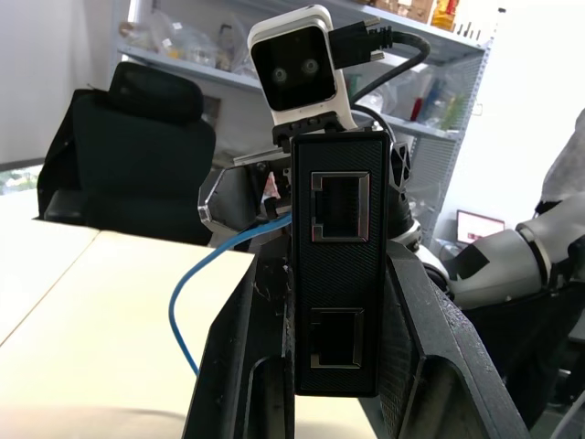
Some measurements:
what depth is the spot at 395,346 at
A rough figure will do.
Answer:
It's roughly 7 cm from the lens.
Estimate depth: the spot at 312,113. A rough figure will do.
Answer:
The camera is 19 cm from the spot at 312,113.
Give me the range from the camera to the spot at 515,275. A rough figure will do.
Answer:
About 30 cm.
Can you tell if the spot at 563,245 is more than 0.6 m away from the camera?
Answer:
nope
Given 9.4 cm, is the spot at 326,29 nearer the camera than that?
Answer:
nope
